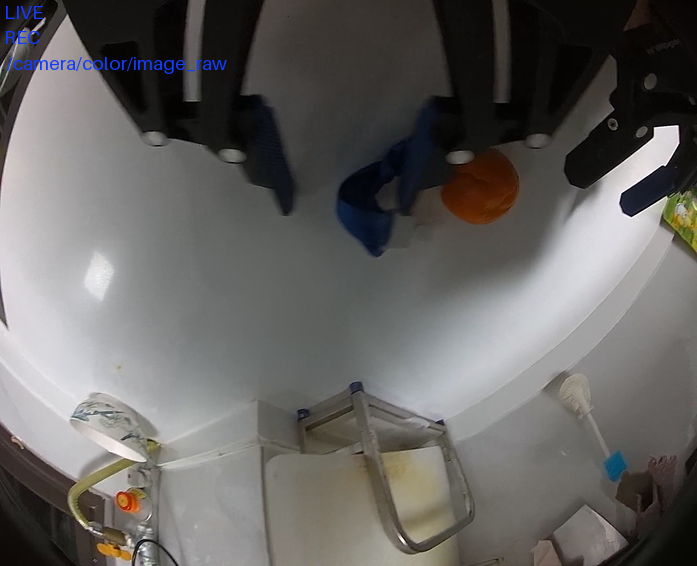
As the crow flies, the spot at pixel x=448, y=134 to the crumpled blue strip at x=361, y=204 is 0.045 meters.
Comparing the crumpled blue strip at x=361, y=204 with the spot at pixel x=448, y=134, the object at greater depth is the crumpled blue strip at x=361, y=204.
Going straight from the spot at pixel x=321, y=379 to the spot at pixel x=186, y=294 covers 0.131 meters.
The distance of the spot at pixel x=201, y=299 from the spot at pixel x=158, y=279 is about 0.032 meters.
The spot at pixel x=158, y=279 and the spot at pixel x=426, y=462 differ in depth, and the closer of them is the spot at pixel x=158, y=279.
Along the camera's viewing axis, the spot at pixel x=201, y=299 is 0.153 meters out.
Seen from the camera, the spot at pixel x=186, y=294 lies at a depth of 0.148 meters.
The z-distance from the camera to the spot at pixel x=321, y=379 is 0.217 meters.
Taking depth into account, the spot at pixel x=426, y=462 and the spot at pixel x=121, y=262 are 0.344 meters apart.
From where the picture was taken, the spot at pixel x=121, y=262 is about 0.127 meters away.
